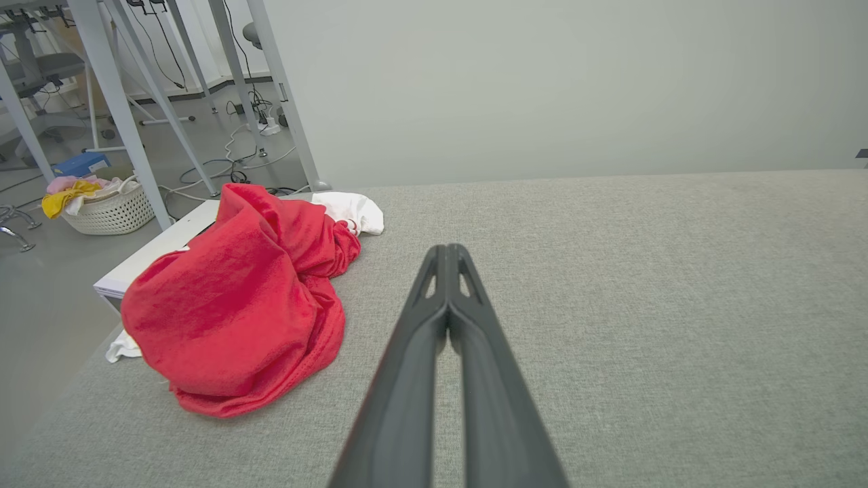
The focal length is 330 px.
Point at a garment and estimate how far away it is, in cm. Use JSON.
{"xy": [237, 305], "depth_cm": 22.4}
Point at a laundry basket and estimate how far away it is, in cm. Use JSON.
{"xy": [108, 207], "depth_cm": 103.0}
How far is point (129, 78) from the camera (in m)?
2.29
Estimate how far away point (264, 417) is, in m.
0.22
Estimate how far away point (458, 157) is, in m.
0.69
